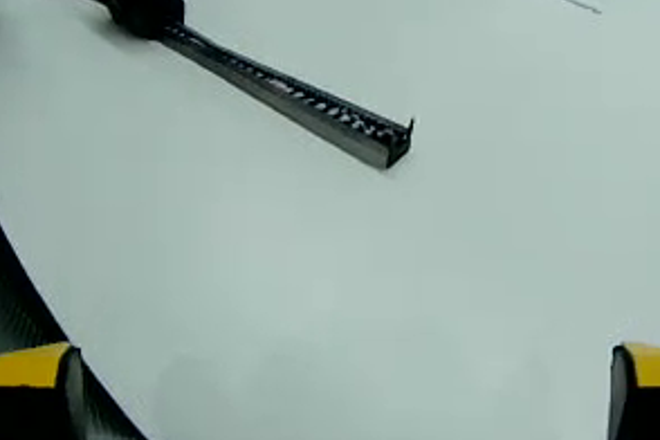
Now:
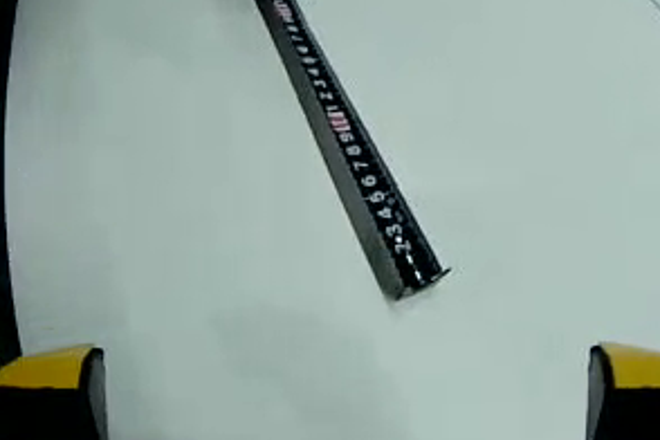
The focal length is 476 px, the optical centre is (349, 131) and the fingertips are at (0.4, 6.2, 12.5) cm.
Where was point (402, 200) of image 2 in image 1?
[355, 106]
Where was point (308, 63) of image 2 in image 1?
[233, 63]
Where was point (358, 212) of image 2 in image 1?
[321, 127]
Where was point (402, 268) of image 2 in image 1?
[378, 142]
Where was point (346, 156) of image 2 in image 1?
[295, 99]
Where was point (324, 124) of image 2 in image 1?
[265, 92]
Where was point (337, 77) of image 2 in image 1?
[261, 63]
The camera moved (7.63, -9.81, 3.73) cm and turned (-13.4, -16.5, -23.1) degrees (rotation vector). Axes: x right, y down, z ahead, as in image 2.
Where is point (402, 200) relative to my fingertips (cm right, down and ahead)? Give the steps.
Same point in image 1: (355, 106)
Lens distortion: small
Without the rotation = (355, 106) rotated by (13.4, 16.5, 23.1) degrees = (531, 23)
Disparity in y = 23 - 200 = -177 px
Pixels from centre = 23 - 131 = -108 px
Depth = (focal length * move down - pixels from centre * move ahead) / disparity = (476 * (-9.81) - (-108) * 3.73) / (-177) = (-4669.56 - (-402.84)) / (-177) = -4266.72 / (-177) = 24.1 cm
Right of the camera = (x - centre x) * depth / focal length = (402 - 349) * 24.1 / 476 = 2.7 cm
Down from the camera = (y - centre y) * depth / focal length = (200 - 131) * 24.1 / 476 = 3.5 cm
Offset = (right, down, depth) - fingertips = (2.7, 3.5, 24.1) - (0.4, 6.2, 12.5) = (2.3, -2.7, 11.6) cm
If I closed now, would that point be between the fingertips? no
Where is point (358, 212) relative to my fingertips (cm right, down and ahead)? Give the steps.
Same point in image 1: (321, 127)
Lens distortion: small
Without the rotation = (321, 127) rotated by (13.4, 16.5, 23.1) degrees = (486, 31)
Disparity in y = 31 - 212 = -181 px
Pixels from centre = 31 - 131 = -100 px
Depth = (focal length * move down - pixels from centre * move ahead) / disparity = (476 * (-9.81) - (-100) * 3.73) / (-181) = (-4669.56 - (-373)) / (-181) = -4296.56 / (-181) = 23.7 cm
Right of the camera = (x - centre x) * depth / focal length = (358 - 349) * 23.7 / 476 = 0.4 cm
Down from the camera = (y - centre y) * depth / focal length = (212 - 131) * 23.7 / 476 = 4.0 cm
Offset = (right, down, depth) - fingertips = (0.4, 4.0, 23.7) - (0.4, 6.2, 12.5) = (0.0, -2.2, 11.2) cm
If I closed now, would that point be between the fingertips? no
